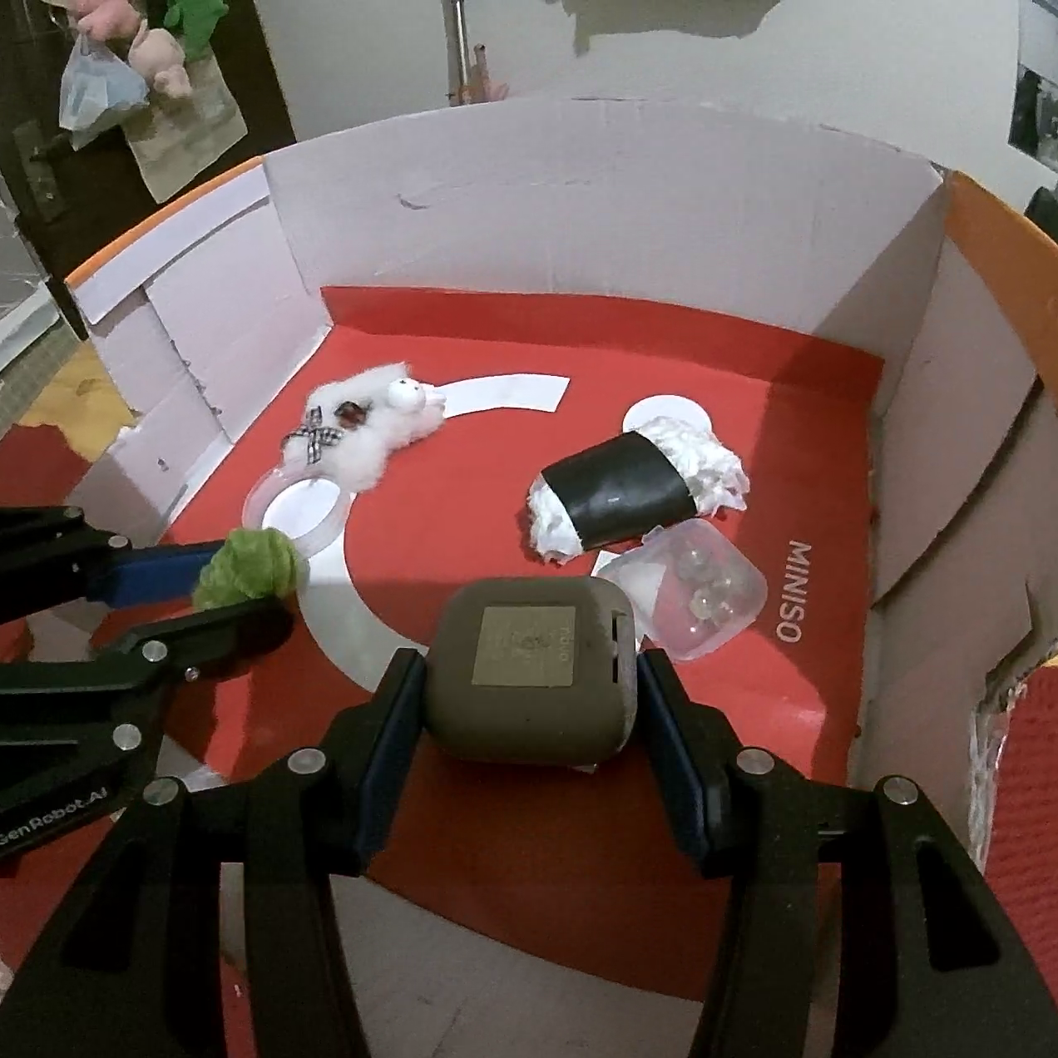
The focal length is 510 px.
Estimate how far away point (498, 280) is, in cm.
19.4
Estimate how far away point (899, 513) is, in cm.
12.7
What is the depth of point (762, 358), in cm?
17.1
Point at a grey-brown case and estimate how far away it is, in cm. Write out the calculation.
Location: (527, 674)
Endpoints: (428, 671), (635, 671)
Apparent size = 635 - 428 = 207 px
Real size ≈ 4.6 cm
Distance = focal length × real size / apparent size = 510 × 4.6 / 207 = 11.3 cm
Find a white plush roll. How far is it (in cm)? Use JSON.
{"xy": [635, 487], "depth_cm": 14.3}
